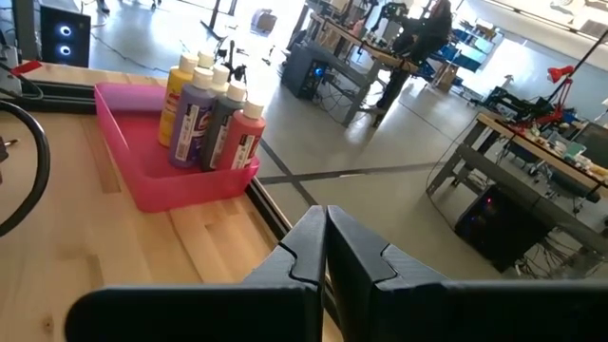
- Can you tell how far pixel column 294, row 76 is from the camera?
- 358.9cm.
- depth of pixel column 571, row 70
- 214.4cm.
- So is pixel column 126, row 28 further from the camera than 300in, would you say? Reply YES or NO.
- NO.
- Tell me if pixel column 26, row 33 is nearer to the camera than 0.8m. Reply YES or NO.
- NO.
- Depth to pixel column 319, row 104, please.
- 366.8cm.
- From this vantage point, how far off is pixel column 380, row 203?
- 237.6cm.
